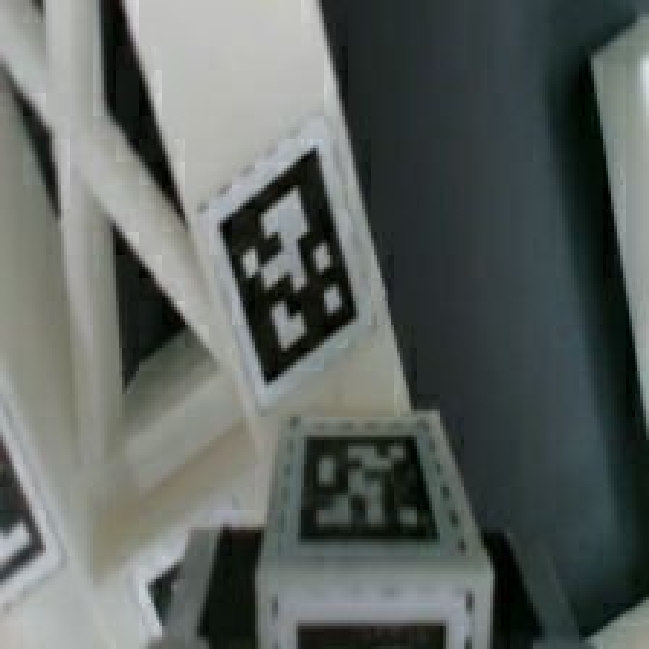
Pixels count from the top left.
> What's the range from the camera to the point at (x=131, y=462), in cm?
The estimated depth of the point at (x=131, y=462) from the camera is 10.6 centimeters.
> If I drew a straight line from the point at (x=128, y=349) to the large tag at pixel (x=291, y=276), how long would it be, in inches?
Taking depth into account, the point at (x=128, y=349) and the large tag at pixel (x=291, y=276) are 5.1 inches apart.
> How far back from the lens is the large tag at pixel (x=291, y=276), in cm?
The estimated depth of the large tag at pixel (x=291, y=276) from the camera is 9.0 centimeters.
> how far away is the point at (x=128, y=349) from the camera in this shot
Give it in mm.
Seen from the camera, the point at (x=128, y=349) lies at a depth of 193 millimeters.
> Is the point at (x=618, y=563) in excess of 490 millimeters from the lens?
No.
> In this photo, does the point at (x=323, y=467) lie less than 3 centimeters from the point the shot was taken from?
No.
